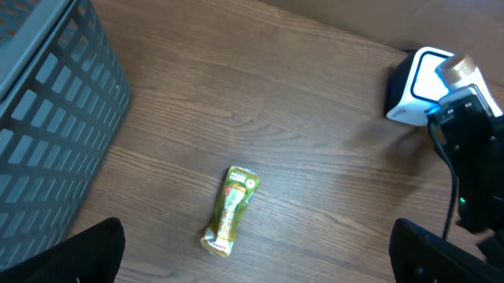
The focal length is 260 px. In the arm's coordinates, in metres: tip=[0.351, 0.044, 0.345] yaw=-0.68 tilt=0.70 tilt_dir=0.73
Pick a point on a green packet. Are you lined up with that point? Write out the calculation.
Green packet: at (240, 185)
Where the gripper would land if lowered straight down: (224, 211)
Gap right in the image ≈ 0.024 m
Gap up in the image ≈ 0.039 m
Image right, in the arm's axes = (cos(yaw), sin(yaw)) = (cos(-0.68), sin(-0.68)) = (0.778, -0.629)
Image up, in the arm's axes = (-sin(yaw), cos(yaw)) = (0.629, 0.778)
Move = gap right * image right + gap up * image up = 0.024 * (0.778, -0.629) + 0.039 * (0.629, 0.778) = (0.043, 0.015) m
Target = tip + move = (0.351, 0.044) + (0.043, 0.015) = (0.394, 0.059) m
Length of the move = sqrt(0.043^2 + 0.015^2) = 0.046 m
Lined up (within 0.02 m)? 0.046 >= 0.02, so no
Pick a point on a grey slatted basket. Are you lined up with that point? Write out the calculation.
Grey slatted basket: at (65, 97)
Where the gripper would land if lowered straight down: (224, 211)
Gap right in the image ≈ -0.169 m
Gap up in the image ≈ 0.113 m
Image right, in the arm's axes = (cos(yaw), sin(yaw)) = (cos(-0.68), sin(-0.68)) = (0.778, -0.629)
Image up, in the arm's axes = (-sin(yaw), cos(yaw)) = (0.629, 0.778)
Move = gap right * image right + gap up * image up = -0.169 * (0.778, -0.629) + 0.113 * (0.629, 0.778) = (-0.060, 0.194) m
Target = tip + move = (0.351, 0.044) + (-0.060, 0.194) = (0.291, 0.238) m
Length of the move = sqrt((-0.060)^2 + 0.194^2) = 0.203 m
Lined up (within 0.02 m)? 0.203 >= 0.02, so no
